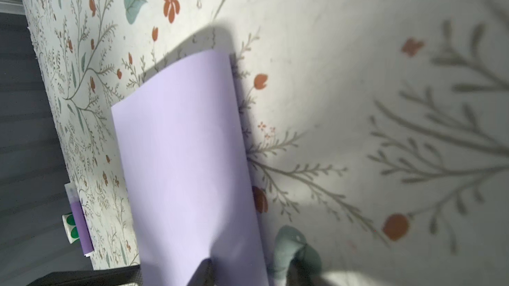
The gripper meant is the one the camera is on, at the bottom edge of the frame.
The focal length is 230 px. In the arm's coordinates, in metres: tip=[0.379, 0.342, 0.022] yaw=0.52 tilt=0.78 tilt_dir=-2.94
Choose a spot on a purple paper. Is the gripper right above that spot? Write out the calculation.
Purple paper: at (176, 122)
Spot straight below the gripper: (254, 271)
Error right in the image ~ -0.040 m
Error up in the image ~ 0.054 m
Image right, in the arm's axes = (cos(yaw), sin(yaw)) = (cos(0.52), sin(0.52)) = (0.868, 0.497)
Image up, in the arm's axes = (-sin(yaw), cos(yaw)) = (-0.497, 0.868)
Move = error right * image right + error up * image up = -0.040 * (0.868, 0.497) + 0.054 * (-0.497, 0.868) = (-0.062, 0.027) m
Goal = tip + move = (0.379, 0.342) + (-0.062, 0.027) = (0.317, 0.369) m
Length of the move = sqrt((-0.062)**2 + 0.027**2) = 0.068 m
Lined up (within 0.02 m)? 0.068 >= 0.02, so no
